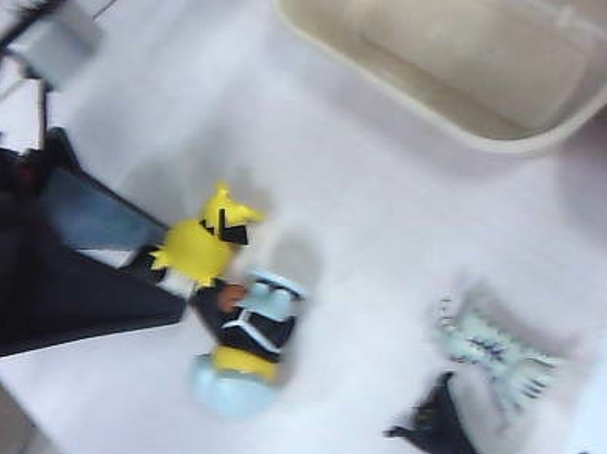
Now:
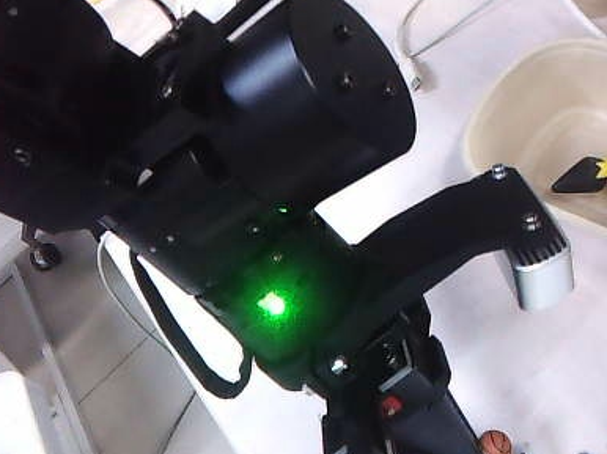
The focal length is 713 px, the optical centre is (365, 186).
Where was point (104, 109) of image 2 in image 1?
moved
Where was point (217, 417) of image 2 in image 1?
[11, 389]
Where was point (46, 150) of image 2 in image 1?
moved
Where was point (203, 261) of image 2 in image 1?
moved
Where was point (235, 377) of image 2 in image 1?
hidden
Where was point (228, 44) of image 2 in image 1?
moved
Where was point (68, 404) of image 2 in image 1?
out of view
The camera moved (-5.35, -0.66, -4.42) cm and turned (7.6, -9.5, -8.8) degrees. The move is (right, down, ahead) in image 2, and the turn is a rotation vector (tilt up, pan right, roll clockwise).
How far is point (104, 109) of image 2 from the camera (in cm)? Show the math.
In image 1: it moved, so can't triangulate
Depth ≈ 21.1 cm
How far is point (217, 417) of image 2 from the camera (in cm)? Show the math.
In image 1: (11, 389)
Lens distortion: small
Corrected for the turn = (11, 389) rotated by (-7.6, 9.5, 8.8) degrees = (104, 430)
Parallax in x = 104 - 217 = -113 px
Pixels from centre = 104 - 365 = -261 px
Depth = (focal length · move right - pixels from centre · move ahead) / parallax = (713 · (-5.35) - (-261) · (-4.42)) / (-113) = (-3814.55 - 1153.62) / (-113) = -4968.17 / (-113) = 44.0 cm
